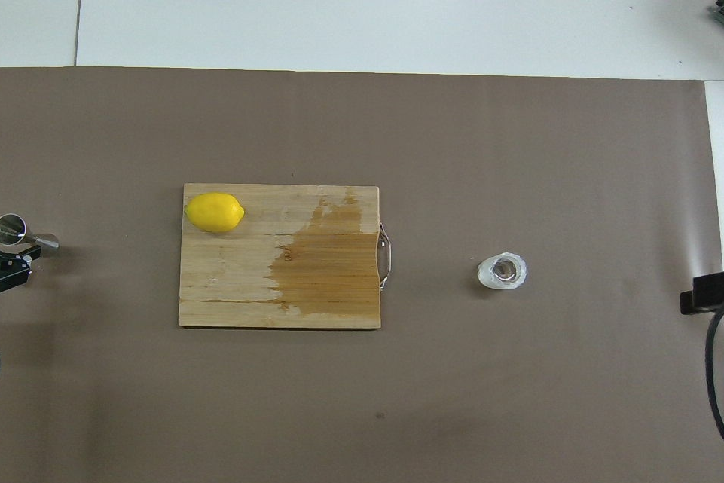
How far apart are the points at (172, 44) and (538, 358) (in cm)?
84.4
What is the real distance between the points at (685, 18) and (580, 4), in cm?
19.7
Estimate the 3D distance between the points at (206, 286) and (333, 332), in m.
0.225
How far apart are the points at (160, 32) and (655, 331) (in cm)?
100.6
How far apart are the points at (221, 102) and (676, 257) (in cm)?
83.8
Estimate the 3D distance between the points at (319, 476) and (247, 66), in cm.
72.0
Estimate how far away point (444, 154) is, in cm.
92.0
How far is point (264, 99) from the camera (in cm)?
92.7
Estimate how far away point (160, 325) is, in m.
0.861
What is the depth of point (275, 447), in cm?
84.2
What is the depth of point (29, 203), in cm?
89.0
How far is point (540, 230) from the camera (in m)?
0.894
